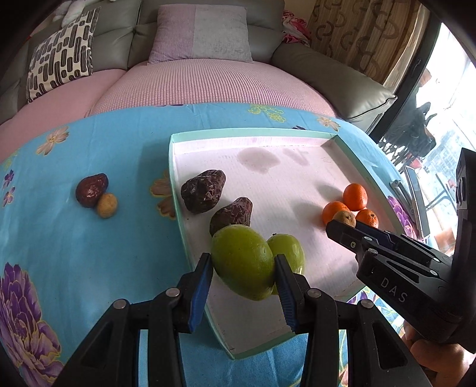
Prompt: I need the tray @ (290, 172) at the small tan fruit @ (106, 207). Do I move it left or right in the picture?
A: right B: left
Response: B

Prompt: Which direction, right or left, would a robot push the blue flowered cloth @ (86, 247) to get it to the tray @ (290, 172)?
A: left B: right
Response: B

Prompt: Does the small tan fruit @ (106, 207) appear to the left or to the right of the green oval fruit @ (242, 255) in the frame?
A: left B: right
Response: A

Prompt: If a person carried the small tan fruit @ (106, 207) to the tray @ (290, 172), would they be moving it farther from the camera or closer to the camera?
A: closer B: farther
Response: B

